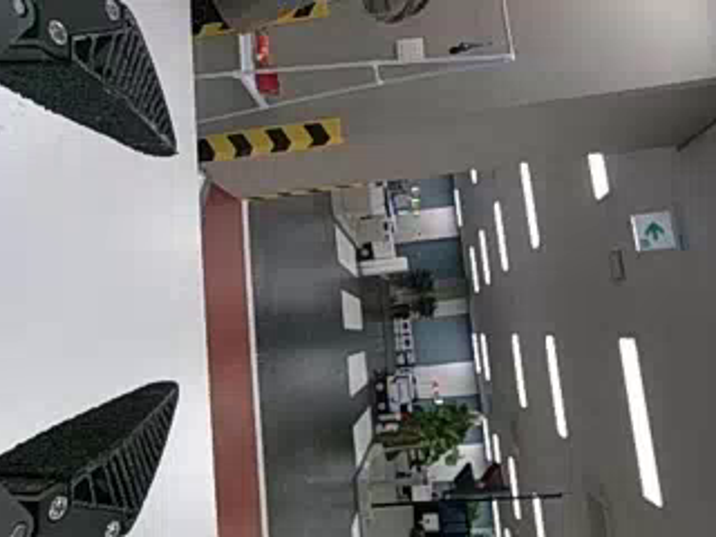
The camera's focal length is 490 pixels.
the surface at (184, 92) camera range: 64 centimeters
the surface at (629, 106) z distance from camera: 224 centimeters
direct distance the surface at (32, 110)–the surface at (305, 61): 213 centimeters
nearest pick (the surface at (283, 269), the surface at (573, 81)): the surface at (573, 81)
the surface at (305, 61) distance to camera: 233 centimeters
the surface at (32, 110) or the surface at (658, 124) nearer camera: the surface at (32, 110)
